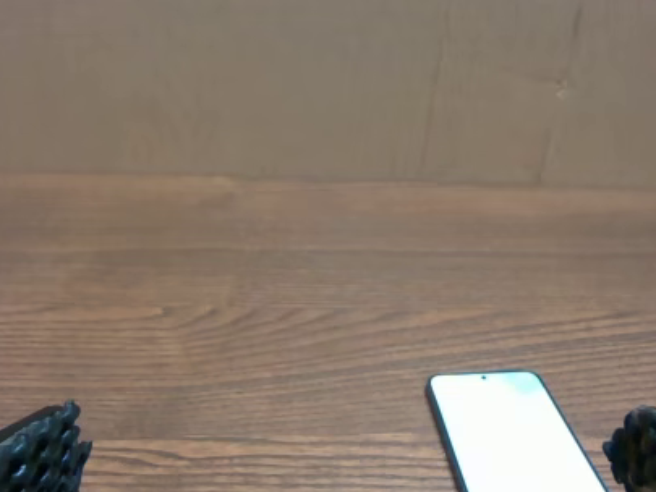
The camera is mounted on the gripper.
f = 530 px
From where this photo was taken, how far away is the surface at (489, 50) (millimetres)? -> 570 mm.
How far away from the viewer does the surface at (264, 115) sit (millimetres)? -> 590 mm.
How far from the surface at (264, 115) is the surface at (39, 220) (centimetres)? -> 25.3 cm.
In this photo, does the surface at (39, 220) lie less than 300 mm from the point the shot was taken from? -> Nope.
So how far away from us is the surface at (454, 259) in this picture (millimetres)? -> 476 mm.
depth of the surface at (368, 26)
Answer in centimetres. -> 55.3 cm.
